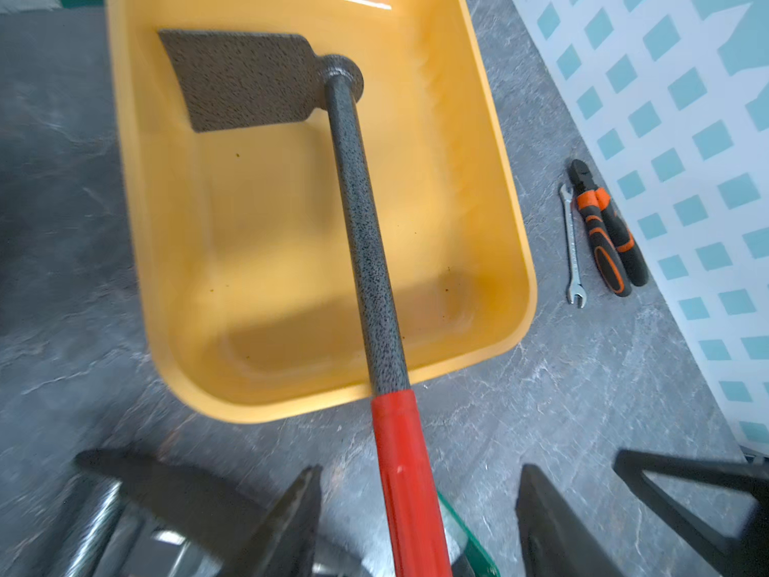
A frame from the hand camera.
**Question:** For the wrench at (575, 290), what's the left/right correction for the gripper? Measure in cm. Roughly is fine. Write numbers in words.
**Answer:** Right seventeen centimetres

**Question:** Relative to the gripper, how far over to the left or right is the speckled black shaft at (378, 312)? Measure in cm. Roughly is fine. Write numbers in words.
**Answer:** Left two centimetres

